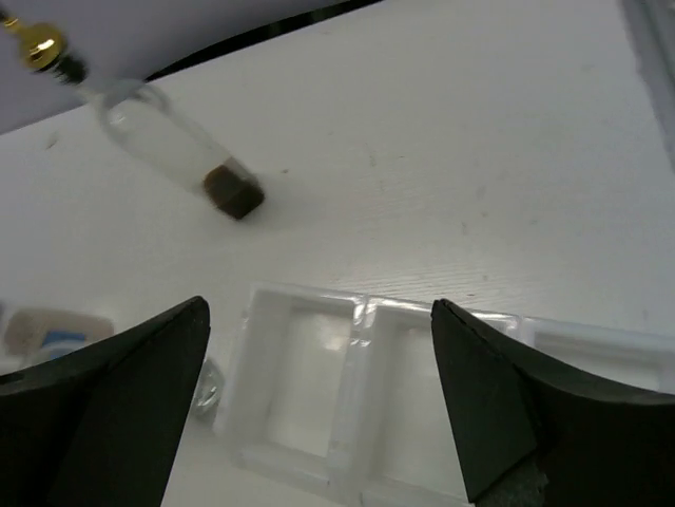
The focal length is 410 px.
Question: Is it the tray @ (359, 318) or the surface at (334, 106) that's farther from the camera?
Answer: The surface at (334, 106)

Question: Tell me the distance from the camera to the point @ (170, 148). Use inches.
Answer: 14.9 inches

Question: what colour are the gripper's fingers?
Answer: they're black.

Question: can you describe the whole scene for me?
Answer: it's a slightly blurry view looking down at a white tabletop, with two dark gripper fingers coming in from the lower corners. a white tray split into compartments sits between and behind them, and a clear bottle-like thing with a gold-coloured piece at one end and a dark brown block at the other lies at the upper left. some small items are partly hidden at the left edge.

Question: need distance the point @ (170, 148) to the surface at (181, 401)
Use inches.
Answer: 12.4 inches

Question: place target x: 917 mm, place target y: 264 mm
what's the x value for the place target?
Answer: 917 mm

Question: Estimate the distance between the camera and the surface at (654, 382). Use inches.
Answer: 12.6 inches

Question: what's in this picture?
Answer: a gripper's two dark fingers over a white surface with a divided white tray, a clear bottle-like object and a few small items at the left.

